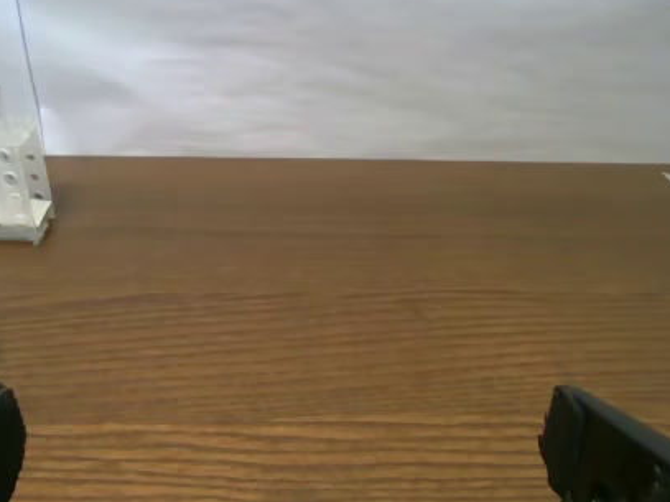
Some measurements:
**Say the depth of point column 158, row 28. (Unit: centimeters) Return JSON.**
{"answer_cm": 53.2}

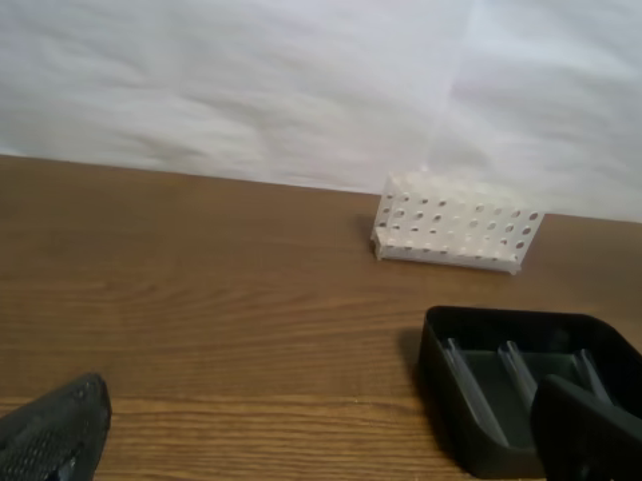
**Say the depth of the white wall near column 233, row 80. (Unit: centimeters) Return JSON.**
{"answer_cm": 56.4}

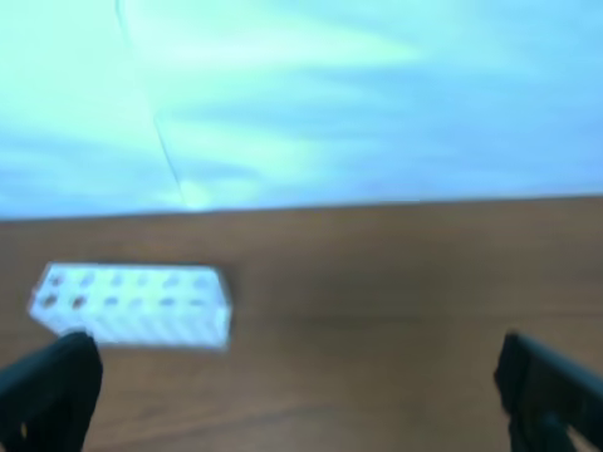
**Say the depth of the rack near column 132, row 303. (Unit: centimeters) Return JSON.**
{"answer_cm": 39.5}

